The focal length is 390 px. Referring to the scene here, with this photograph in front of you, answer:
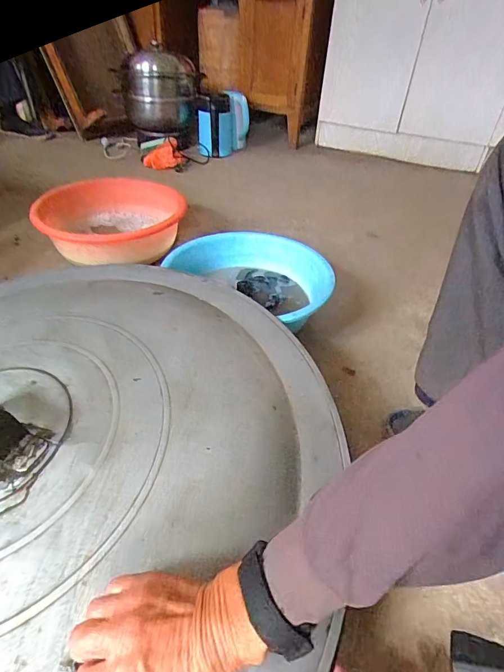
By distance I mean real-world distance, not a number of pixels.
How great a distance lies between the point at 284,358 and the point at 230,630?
0.370m

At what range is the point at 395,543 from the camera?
0.745 ft

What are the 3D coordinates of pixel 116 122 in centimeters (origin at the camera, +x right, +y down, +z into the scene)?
(-59.8, -93.7, 170.0)

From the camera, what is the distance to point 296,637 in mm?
260

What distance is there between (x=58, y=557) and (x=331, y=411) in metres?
0.358

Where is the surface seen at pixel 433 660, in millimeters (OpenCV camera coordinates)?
(199, 355, 423)

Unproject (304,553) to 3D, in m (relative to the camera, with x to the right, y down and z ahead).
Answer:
(0.035, 0.146, 0.259)

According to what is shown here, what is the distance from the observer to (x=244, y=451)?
1.502ft

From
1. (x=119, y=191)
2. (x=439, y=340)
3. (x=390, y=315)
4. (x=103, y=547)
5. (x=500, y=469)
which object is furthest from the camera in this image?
(x=119, y=191)

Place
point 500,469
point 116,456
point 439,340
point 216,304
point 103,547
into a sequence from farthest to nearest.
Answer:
point 216,304
point 439,340
point 116,456
point 103,547
point 500,469

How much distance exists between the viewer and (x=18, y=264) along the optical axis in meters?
1.047

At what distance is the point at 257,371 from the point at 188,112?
148.0cm

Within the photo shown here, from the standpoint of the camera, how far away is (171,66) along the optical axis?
1436mm

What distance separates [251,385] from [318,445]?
11.7 centimetres

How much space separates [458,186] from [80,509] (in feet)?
5.694

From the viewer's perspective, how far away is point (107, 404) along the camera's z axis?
466 mm

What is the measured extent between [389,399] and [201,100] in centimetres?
143.2

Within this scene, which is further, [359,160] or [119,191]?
[359,160]

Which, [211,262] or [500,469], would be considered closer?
[500,469]

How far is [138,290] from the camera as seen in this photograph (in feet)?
2.194

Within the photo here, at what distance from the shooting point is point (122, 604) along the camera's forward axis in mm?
294

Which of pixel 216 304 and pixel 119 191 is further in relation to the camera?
pixel 119 191

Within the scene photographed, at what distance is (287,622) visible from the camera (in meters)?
0.260
